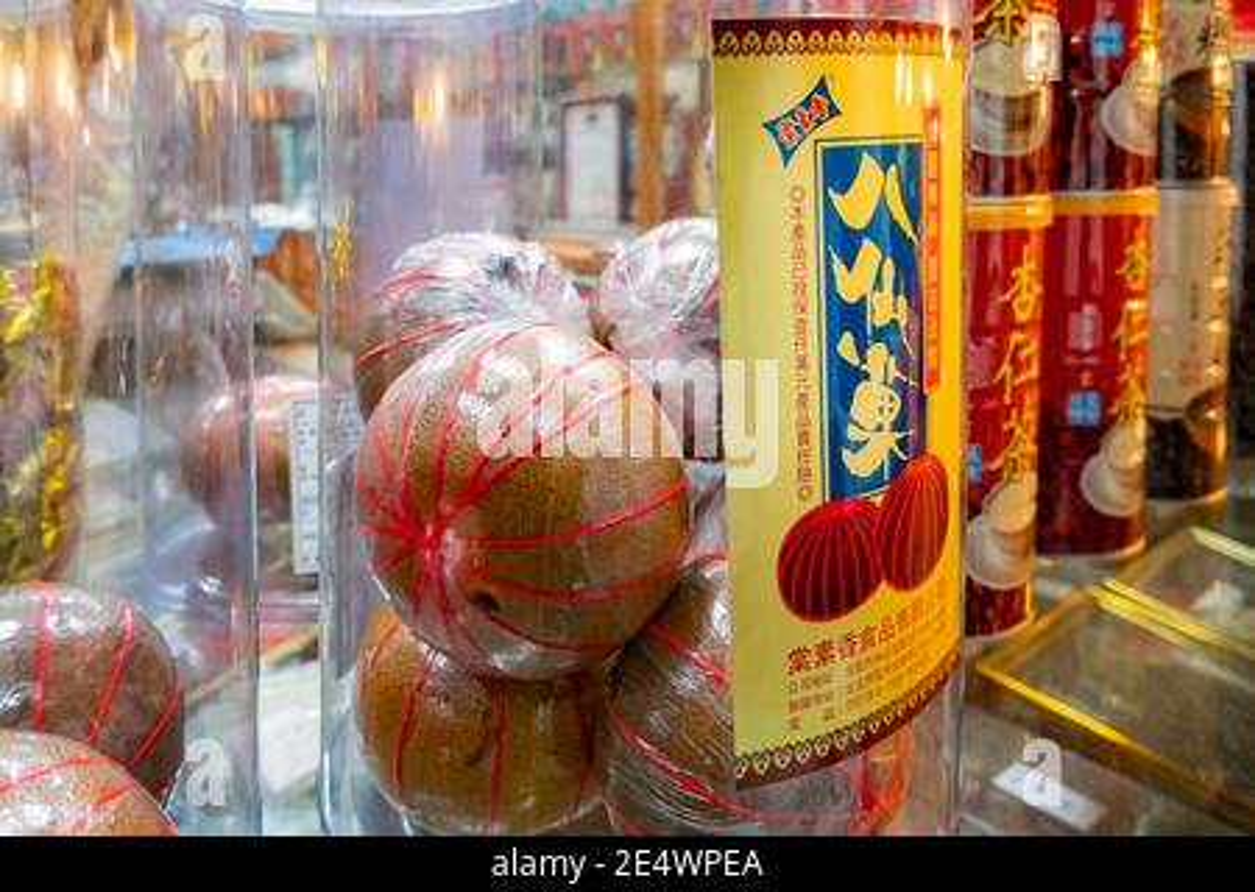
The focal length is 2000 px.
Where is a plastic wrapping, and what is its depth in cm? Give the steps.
Pixel: (522, 500)
Edges: (478, 327), (567, 670)
Span in the image = √((567 - 478)² + (670 - 327)²) = 354 px
True span ≈ 8.8 cm
Distance from the camera = focal length · true span / span in the image = 2000 · 8.8 / 354 = 49.7 cm
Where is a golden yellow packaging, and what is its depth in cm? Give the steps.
Pixel: (838, 374)
Edges: (838, 759), (843, 23)
Span in the image = √((843 - 838)² + (759 - 23)²) = 736 px
True span ≈ 18.2 cm
Distance from the camera = focal length · true span / span in the image = 2000 · 18.2 / 736 = 49.5 cm
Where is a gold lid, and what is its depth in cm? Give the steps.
Pixel: (1010, 213)
Edges: (969, 216), (1052, 210)
Span in the image = √((1052 - 969)² + (216 - 210)²) = 83 px
True span ≈ 2.9 cm
Distance from the camera = focal length · true span / span in the image = 2000 · 2.9 / 83 = 69.9 cm
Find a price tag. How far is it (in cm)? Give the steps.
Pixel: (1050, 798)
Edges: (1002, 773), (1103, 818)
Span in the image = √((1103 - 1002)² + (818 - 773)²) = 111 px
True span ≈ 3.5 cm
Distance from the camera = focal length · true span / span in the image = 2000 · 3.5 / 111 = 63.1 cm
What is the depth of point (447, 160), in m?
0.652
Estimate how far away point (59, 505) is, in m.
0.634
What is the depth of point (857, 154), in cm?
48.6
